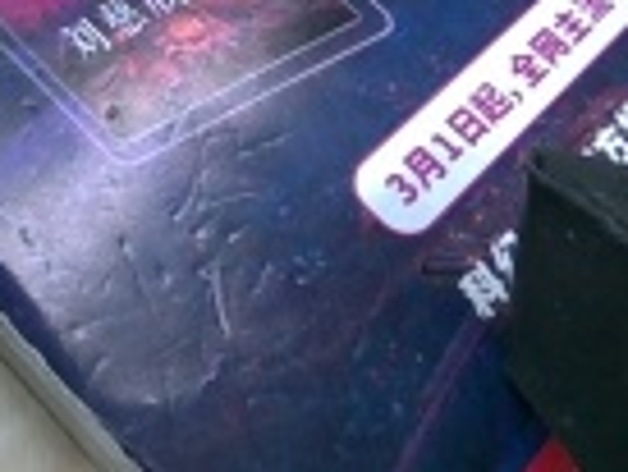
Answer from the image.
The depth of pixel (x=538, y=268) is 9.3cm.
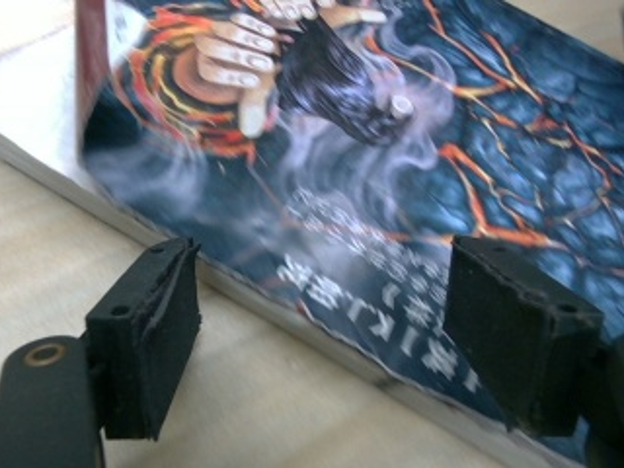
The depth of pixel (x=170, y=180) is 11.2cm.
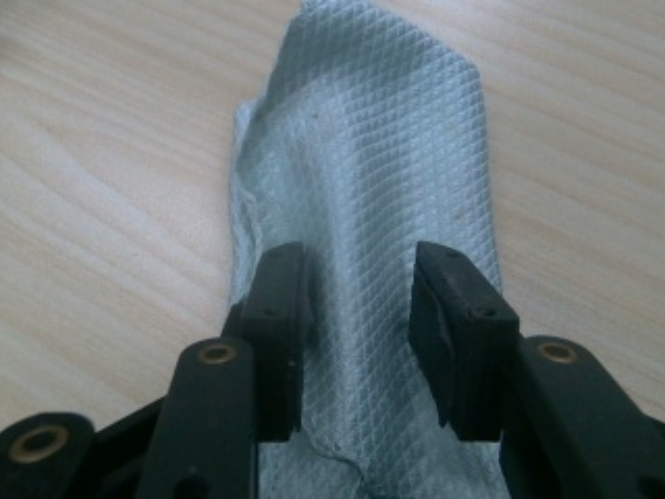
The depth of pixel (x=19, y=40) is 14.1cm.
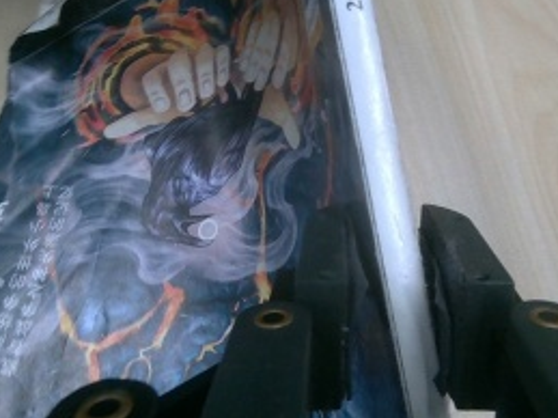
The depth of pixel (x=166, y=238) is 17.0cm.
